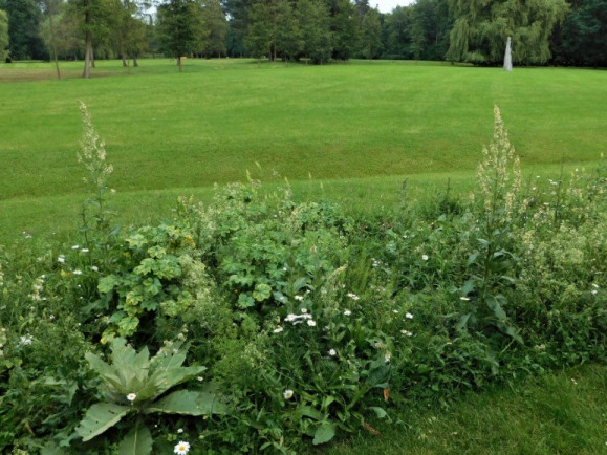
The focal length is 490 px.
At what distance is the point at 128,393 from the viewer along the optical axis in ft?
10.8

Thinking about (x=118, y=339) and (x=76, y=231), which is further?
(x=76, y=231)

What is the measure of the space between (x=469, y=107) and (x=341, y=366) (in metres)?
19.0

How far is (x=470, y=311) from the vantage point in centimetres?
427

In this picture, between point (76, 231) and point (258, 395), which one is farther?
point (76, 231)

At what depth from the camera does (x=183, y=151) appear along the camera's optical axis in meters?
14.1

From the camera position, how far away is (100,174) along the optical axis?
4.94 metres

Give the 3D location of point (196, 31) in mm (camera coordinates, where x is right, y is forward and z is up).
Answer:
(-10978, 51277, 20195)

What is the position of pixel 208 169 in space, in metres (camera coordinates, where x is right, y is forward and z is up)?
(-2.40, 12.54, 1.47)

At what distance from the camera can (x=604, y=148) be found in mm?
14201

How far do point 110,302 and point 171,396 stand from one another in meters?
1.43

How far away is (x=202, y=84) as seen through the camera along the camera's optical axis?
3133 cm

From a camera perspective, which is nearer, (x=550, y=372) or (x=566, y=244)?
(x=550, y=372)

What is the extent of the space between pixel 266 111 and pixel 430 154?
891 centimetres

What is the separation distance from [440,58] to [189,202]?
3181 inches

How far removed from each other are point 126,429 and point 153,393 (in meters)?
0.29

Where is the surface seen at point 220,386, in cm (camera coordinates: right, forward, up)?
(-58, 352, -113)

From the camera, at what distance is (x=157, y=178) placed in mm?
11925

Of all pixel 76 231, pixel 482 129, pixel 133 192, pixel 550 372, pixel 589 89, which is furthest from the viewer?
pixel 589 89

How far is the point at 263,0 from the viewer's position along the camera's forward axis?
66.3 m

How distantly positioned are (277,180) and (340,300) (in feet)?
23.7

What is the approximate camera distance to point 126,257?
15.0ft

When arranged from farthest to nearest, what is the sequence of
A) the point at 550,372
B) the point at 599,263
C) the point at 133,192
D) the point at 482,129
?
the point at 482,129
the point at 133,192
the point at 599,263
the point at 550,372
